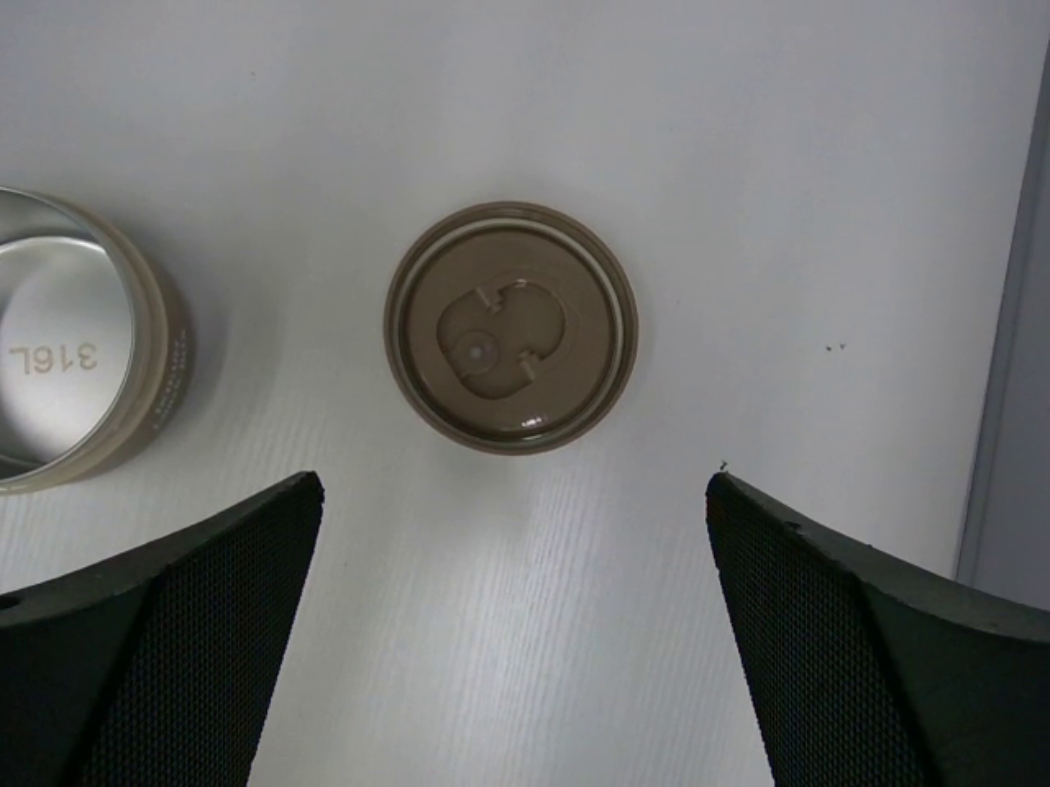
Input: Can you estimate how wide the brown lid actually is? Report lengths in m.
Output: 0.12 m
Input: Please report the distance between the lens and the brown lid. Report lengths in m.
Output: 0.30 m
